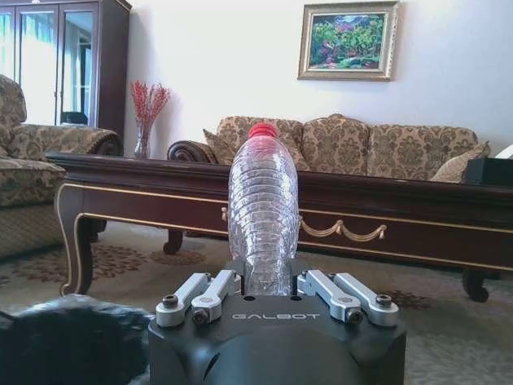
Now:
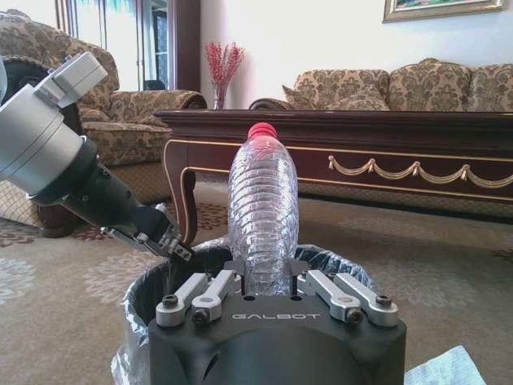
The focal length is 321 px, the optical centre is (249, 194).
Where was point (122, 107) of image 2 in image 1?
[26, 141]
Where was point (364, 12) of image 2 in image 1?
[281, 68]
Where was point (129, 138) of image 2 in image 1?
[23, 177]
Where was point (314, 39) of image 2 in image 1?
[237, 87]
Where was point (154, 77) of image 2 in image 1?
[77, 109]
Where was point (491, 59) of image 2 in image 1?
[383, 120]
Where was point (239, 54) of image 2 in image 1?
[165, 94]
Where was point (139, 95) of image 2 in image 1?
[47, 130]
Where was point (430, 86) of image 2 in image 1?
[337, 138]
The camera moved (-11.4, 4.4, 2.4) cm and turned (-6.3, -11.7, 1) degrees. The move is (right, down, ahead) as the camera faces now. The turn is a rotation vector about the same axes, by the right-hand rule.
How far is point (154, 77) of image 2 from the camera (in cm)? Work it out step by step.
Same point in image 1: (77, 109)
Lens distortion: small
Corrected for the turn = (77, 109) rotated by (6.3, 11.7, -1) degrees = (148, 81)
Parallax in x = 148 - 154 = -6 px, too small to triangulate
Depth ≈ 338.0 cm
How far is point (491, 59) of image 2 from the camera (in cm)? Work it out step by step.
Same point in image 1: (383, 120)
Lens distortion: small
Corrected for the turn = (383, 120) rotated by (6.3, 11.7, -1) degrees = (473, 67)
Parallax in x = 473 - 491 = -18 px
Pixels from centre = 473 - 249 = 224 px
Depth = (focal length × move right - pixels from centre × move ahead) / parallax = (321 × (-11.4) - 224 × 2.4) / (-18) = (-3659.4 - 537.6) / (-18) = -4197 / (-18) = 233.2 cm
